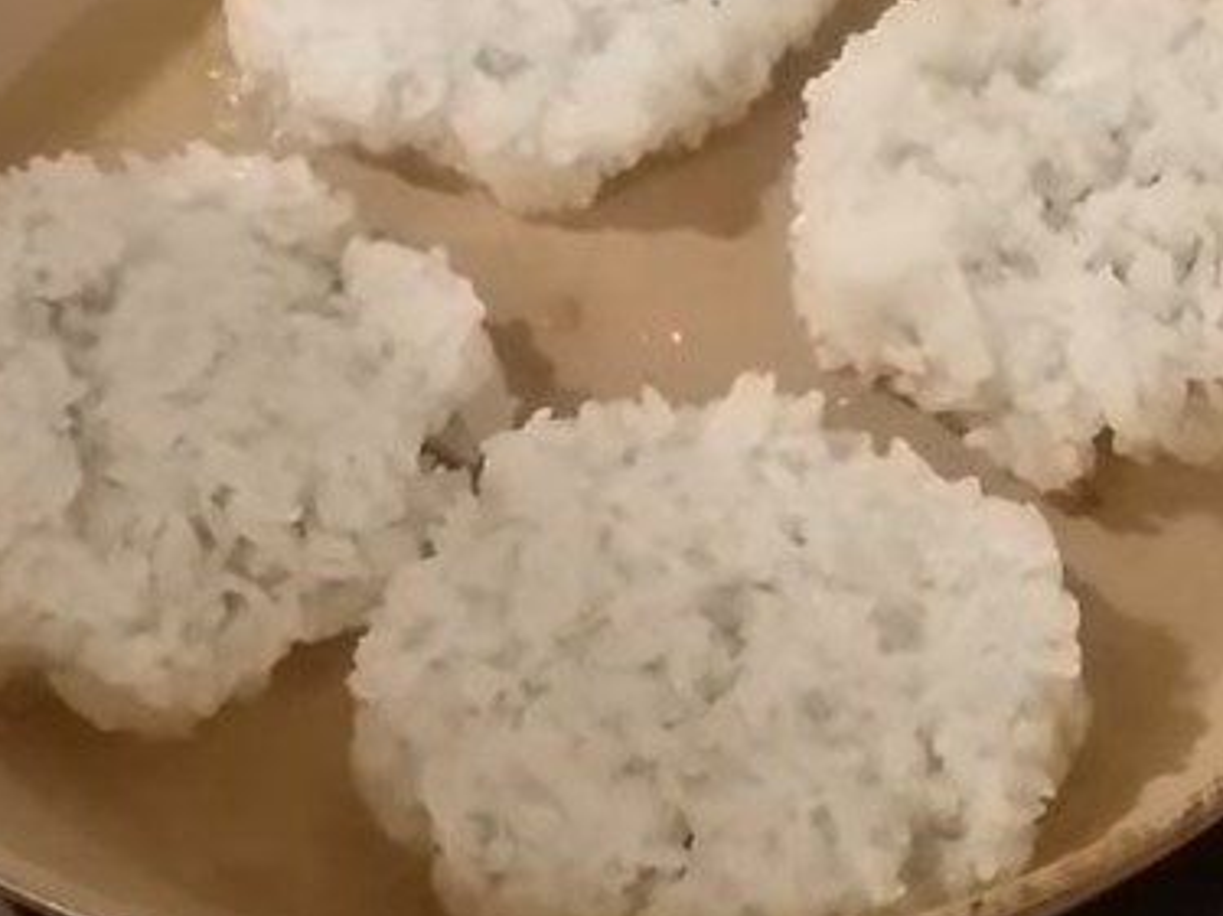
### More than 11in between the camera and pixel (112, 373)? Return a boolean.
True

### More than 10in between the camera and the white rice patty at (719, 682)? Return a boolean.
True

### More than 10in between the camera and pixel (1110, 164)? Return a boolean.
True

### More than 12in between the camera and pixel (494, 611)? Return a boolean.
True

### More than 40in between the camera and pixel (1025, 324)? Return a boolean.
False

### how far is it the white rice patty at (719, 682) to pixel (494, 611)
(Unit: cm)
3.4cm

